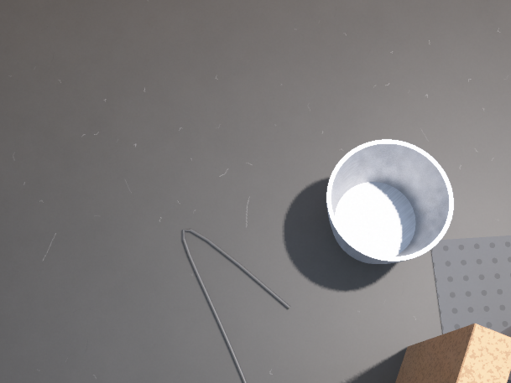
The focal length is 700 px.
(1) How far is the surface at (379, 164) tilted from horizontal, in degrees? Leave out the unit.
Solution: 81
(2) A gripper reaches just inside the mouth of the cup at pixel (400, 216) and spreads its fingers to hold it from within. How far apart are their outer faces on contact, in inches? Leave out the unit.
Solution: 3.5
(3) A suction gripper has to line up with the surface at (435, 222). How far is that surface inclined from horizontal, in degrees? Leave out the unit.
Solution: 82
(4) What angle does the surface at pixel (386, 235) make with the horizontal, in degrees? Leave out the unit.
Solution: 0
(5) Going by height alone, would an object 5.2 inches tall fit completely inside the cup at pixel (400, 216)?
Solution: no
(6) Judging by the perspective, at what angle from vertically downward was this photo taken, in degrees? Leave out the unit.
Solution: 17
